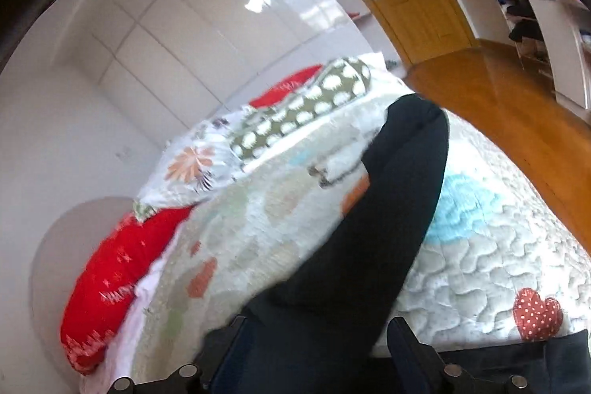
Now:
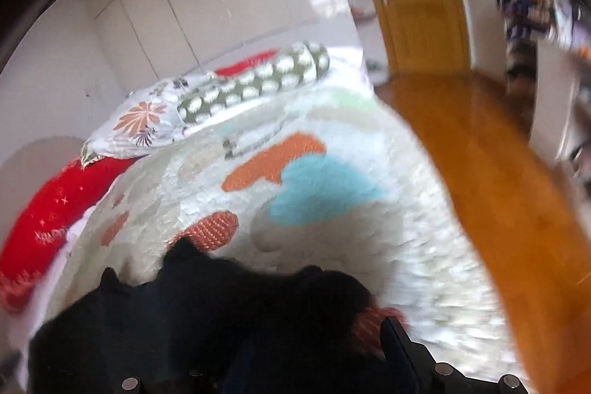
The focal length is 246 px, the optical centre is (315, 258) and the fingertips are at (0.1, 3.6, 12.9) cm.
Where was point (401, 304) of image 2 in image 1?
[553, 293]
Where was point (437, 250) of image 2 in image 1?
[556, 239]
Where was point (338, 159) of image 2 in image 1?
[451, 170]
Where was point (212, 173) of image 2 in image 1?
[317, 204]
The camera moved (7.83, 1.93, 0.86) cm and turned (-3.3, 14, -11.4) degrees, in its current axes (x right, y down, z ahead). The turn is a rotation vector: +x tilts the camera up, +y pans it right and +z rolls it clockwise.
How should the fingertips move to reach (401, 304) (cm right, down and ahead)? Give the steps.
In image 1: (553, 293)
Lens distortion: too large to triangulate
Depth by eye ~ 14.4 cm
Right of the camera ~ 5.3 cm
Down from the camera ~ 2.8 cm
From the fingertips = (right, down, depth) - fingertips = (5.3, 2.8, 14.4) - (0.1, 3.6, 12.9) = (5.2, -0.8, 1.5) cm
Between the fingers? no
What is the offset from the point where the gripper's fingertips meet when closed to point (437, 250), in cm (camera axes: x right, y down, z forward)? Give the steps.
In image 1: (556, 239)
Lens distortion: too large to triangulate
Depth by eye ~ 17.5 cm
Right of the camera ~ 9.5 cm
Down from the camera ~ -0.7 cm
From the fingertips = (right, down, depth) - fingertips = (9.5, -0.7, 17.5) - (0.1, 3.6, 12.9) = (9.4, -4.3, 4.6) cm
Between the fingers? no
